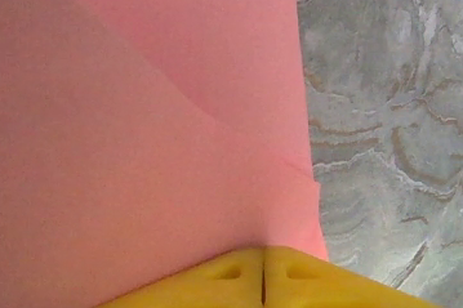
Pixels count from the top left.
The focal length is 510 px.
Q: In which direction and by how much should the end effector translate sideways to align with the creased salmon-pink paper sheet at pixel (30, 173)? Reply in plain English.
A: Maybe 2.7 centimeters to the left.
